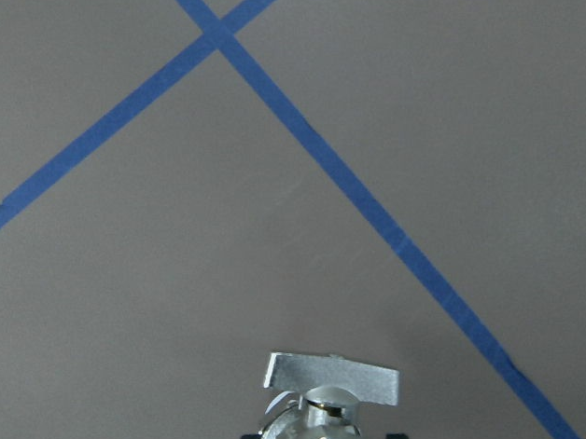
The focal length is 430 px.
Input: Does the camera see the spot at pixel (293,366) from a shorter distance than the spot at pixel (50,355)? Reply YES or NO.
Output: YES
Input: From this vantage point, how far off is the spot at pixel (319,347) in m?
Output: roughly 0.214 m
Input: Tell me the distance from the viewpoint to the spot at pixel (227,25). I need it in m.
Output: roughly 0.220 m
